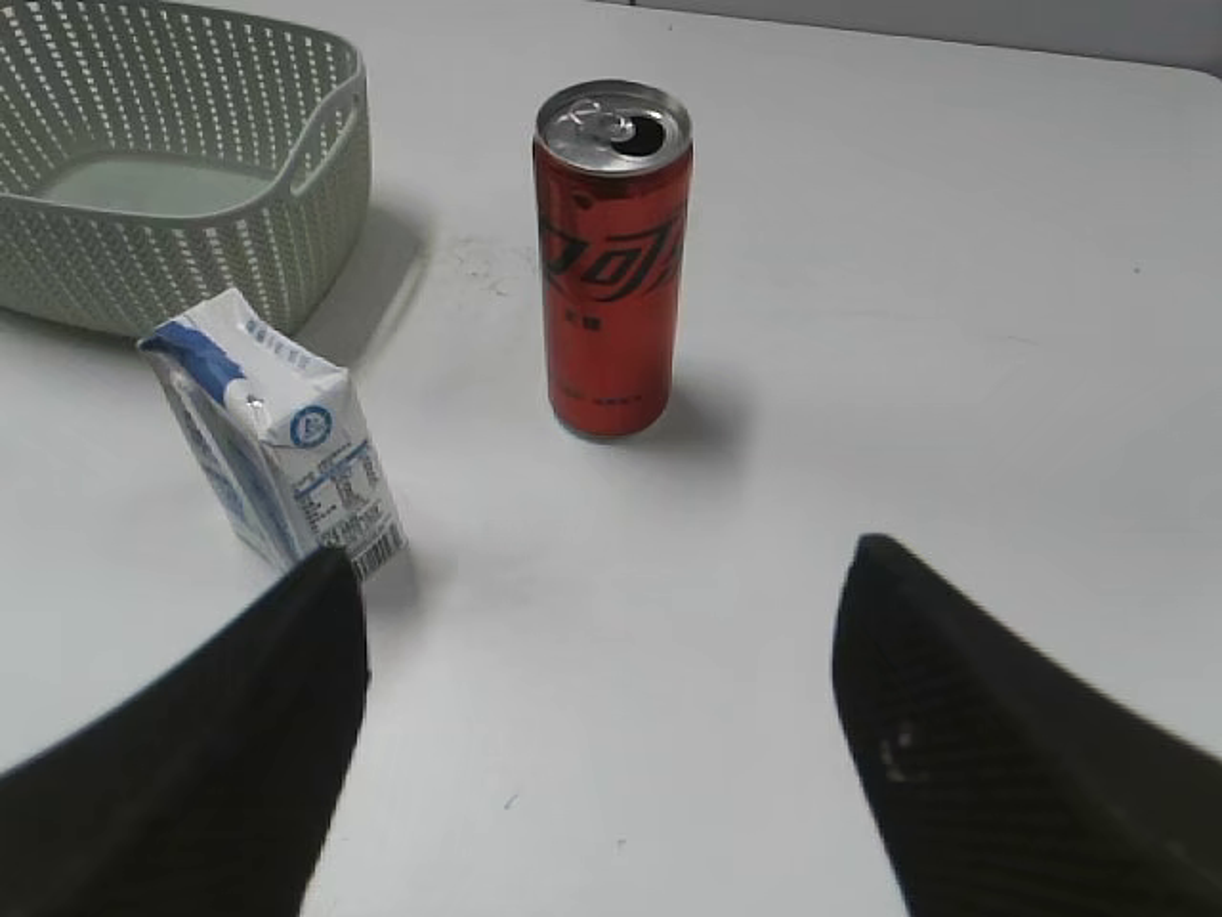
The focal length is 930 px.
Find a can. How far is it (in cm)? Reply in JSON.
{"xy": [613, 138], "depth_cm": 31.5}
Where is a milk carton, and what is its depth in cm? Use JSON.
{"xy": [270, 415], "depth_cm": 28.3}
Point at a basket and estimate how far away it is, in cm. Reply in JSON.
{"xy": [184, 144], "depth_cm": 51.2}
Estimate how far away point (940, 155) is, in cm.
55.1
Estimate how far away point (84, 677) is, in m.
0.339
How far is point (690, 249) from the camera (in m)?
0.494
